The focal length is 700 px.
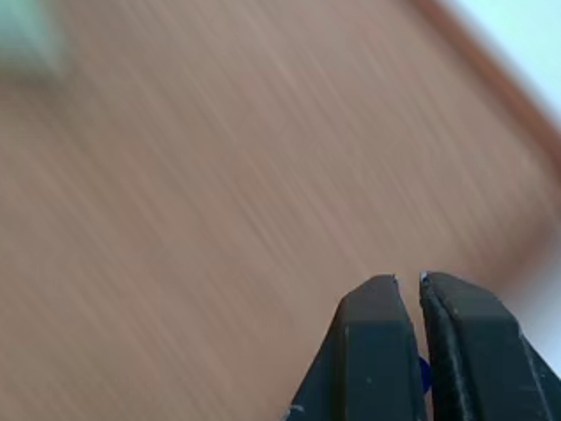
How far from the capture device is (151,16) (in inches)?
7.96

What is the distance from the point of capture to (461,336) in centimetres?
7.5

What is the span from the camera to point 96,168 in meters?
0.171

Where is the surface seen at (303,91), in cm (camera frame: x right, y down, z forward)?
(0.7, -3.5, 20.8)

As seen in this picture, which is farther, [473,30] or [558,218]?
[473,30]

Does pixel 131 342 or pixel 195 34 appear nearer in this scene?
pixel 131 342

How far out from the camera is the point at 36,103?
17.5cm

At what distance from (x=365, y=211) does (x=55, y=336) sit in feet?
0.287

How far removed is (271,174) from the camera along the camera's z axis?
0.618ft

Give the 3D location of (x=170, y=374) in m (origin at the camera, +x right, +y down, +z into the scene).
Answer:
(-0.024, 0.036, 0.152)

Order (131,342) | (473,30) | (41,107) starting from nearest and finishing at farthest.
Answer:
(131,342) < (41,107) < (473,30)

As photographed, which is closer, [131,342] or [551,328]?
[131,342]

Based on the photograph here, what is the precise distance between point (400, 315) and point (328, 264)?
0.100 meters

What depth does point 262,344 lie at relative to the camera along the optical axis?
0.162m

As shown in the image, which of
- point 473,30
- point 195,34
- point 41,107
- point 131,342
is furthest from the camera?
point 473,30

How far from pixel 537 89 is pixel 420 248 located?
0.097 meters

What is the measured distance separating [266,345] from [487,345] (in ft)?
0.312

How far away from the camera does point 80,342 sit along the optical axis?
149 mm

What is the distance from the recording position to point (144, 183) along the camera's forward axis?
0.174 metres

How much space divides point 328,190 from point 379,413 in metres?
0.130

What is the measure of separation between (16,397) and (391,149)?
4.84 inches

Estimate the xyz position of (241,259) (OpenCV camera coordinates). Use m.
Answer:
(-0.009, 0.012, 0.172)

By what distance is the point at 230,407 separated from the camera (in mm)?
152
